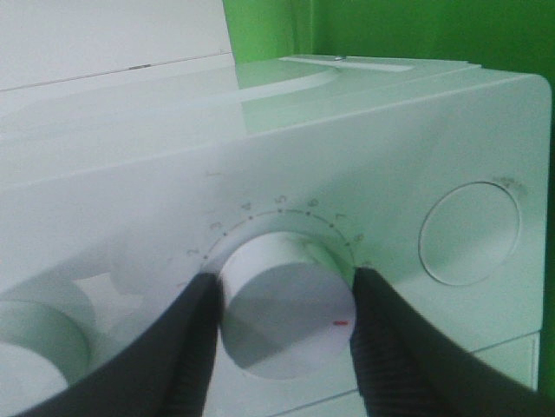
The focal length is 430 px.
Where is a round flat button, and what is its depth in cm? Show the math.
Position in the image: (468, 234)
Endpoints: (428, 274), (508, 194)
Span in pixels = √((508 − 428)² + (274 − 194)²) = 113 px
True span ≈ 3.3 cm
Distance from the camera = focal length × true span ÷ span in pixels = 430 × 3.3 ÷ 113 = 12.6 cm
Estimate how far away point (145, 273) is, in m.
0.116
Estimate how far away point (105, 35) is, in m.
0.691
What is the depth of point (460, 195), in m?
0.126
